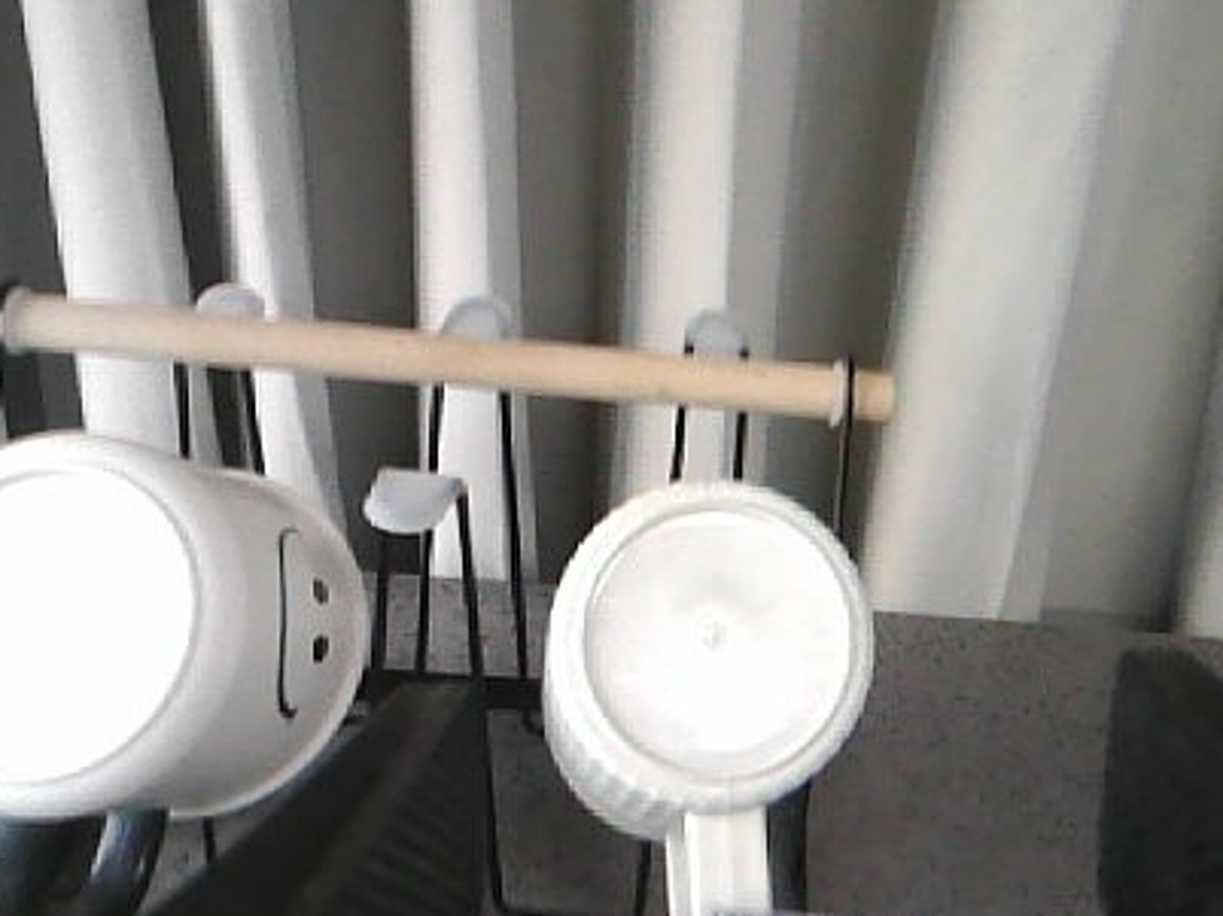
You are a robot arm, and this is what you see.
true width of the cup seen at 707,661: 6.6 centimeters
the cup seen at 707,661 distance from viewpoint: 33.5 centimeters
